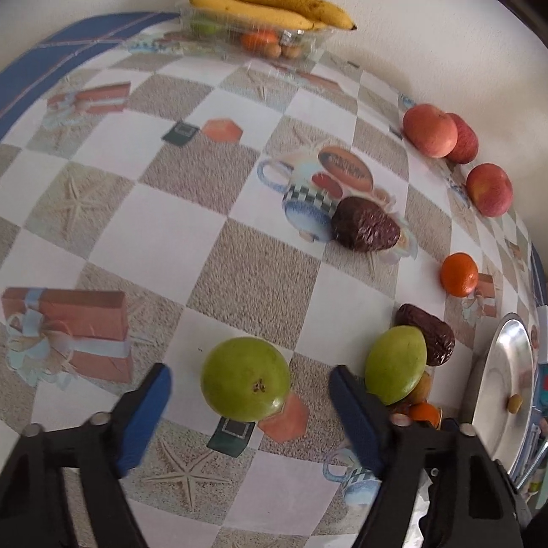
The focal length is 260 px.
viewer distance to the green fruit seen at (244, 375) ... 0.090 m
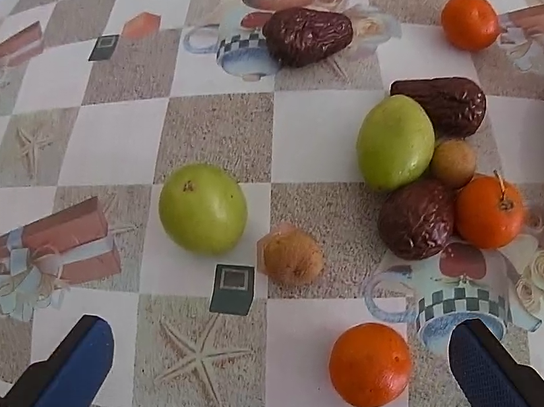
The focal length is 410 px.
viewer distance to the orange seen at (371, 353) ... 0.146 m
